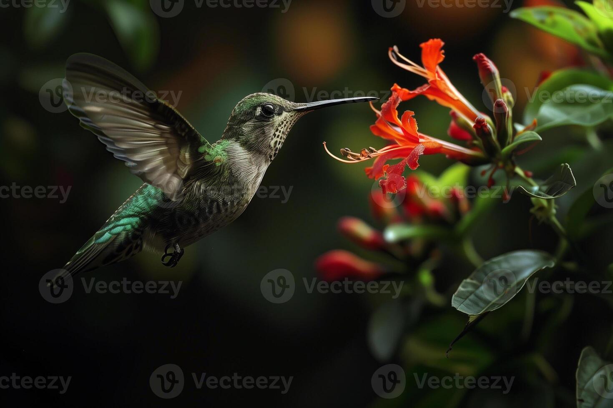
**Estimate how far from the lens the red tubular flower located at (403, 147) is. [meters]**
0.232 meters

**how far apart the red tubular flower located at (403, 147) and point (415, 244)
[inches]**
4.1 inches

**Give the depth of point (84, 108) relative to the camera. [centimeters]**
20.3 centimeters

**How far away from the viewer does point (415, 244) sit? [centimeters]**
33.1 centimeters

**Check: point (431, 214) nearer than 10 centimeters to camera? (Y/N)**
N

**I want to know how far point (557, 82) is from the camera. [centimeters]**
26.7 centimeters

